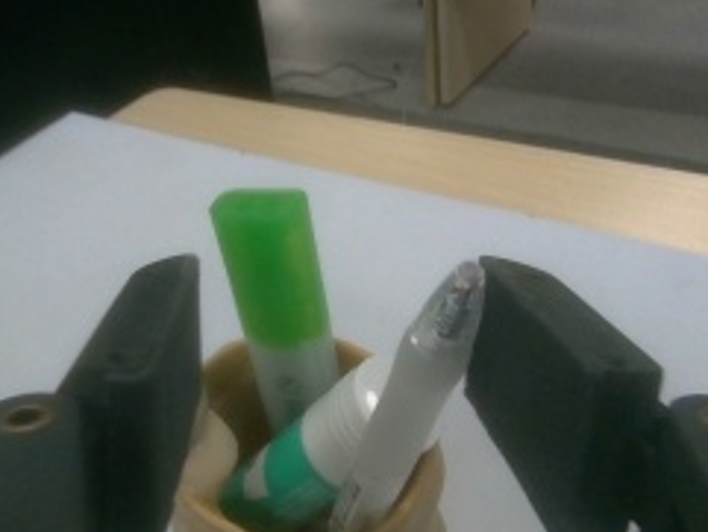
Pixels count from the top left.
The real-world distance between the white pen seen at (406, 410) and the white-and-green tube seen at (304, 459) is approximately 2.5in.
The white pen seen at (406, 410) lies at roughly 4.2in from the camera.
The segment joining the green marker seen at (274, 277) and point (42, 151) has a length of 16.0in.
The green marker seen at (274, 277) is at a depth of 6.3in.
Weighing the white-and-green tube seen at (304, 459) against point (42, 151) for camera distance, the nearer is the white-and-green tube seen at (304, 459).
Straight-line distance, point (227, 177) to point (183, 501): 11.4in.
The image puts point (183, 501) at a depth of 6.1in.
